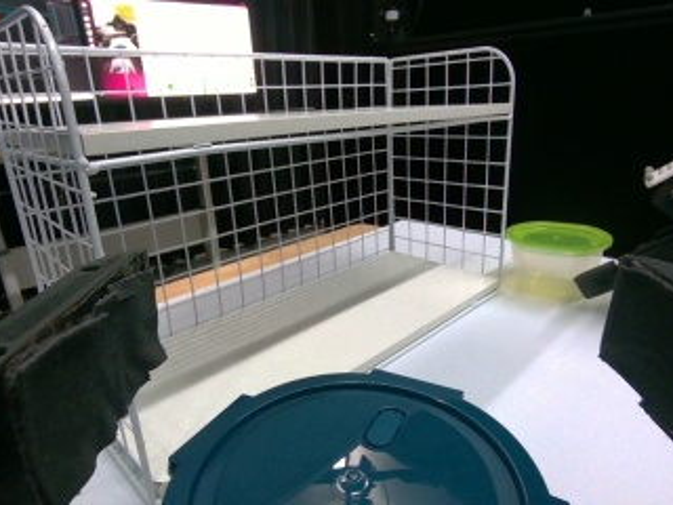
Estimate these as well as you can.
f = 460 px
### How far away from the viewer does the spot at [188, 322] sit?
43.1 cm

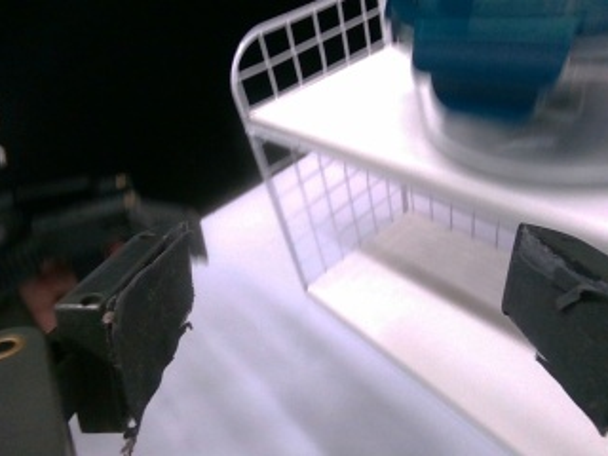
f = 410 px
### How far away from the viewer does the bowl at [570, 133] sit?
18.0 cm

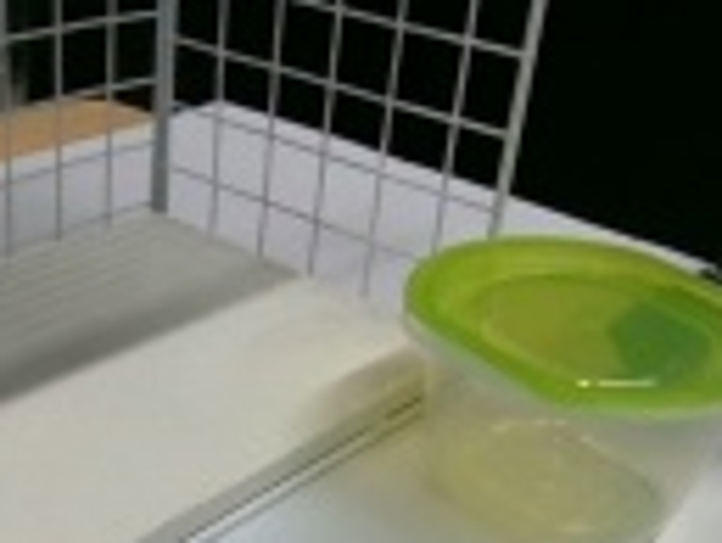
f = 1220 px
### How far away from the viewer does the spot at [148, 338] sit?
40.7 cm

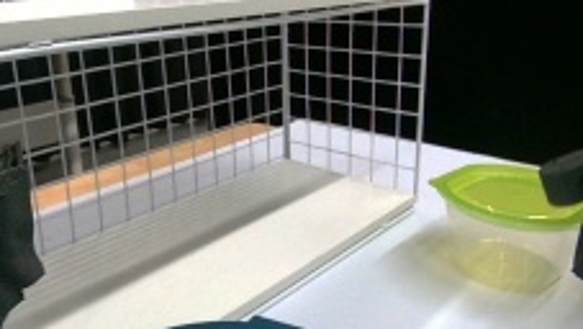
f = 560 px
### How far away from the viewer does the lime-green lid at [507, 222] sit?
36.7 cm

